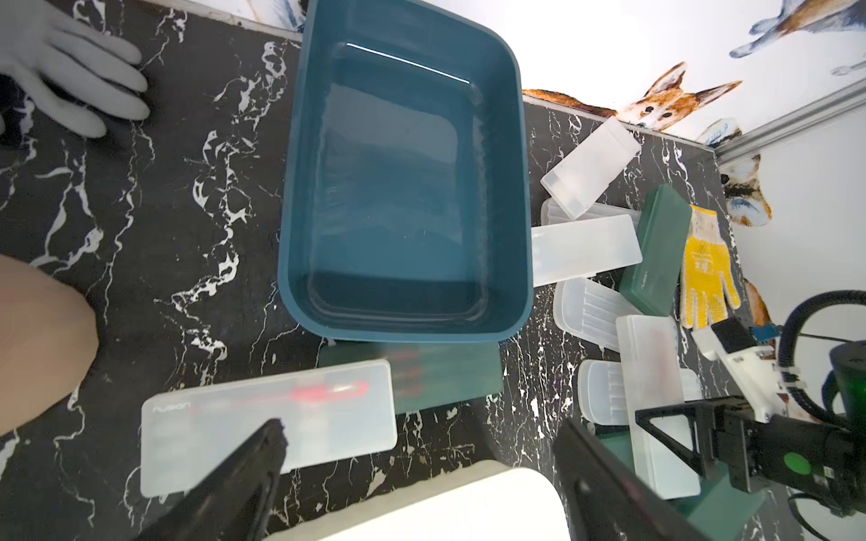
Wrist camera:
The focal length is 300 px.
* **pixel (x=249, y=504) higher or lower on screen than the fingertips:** Lower.
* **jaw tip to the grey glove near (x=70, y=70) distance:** 16 inches.
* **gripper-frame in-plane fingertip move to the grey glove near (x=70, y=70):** Left by 12 inches, up by 4 inches.
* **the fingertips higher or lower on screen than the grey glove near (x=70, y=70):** Lower.
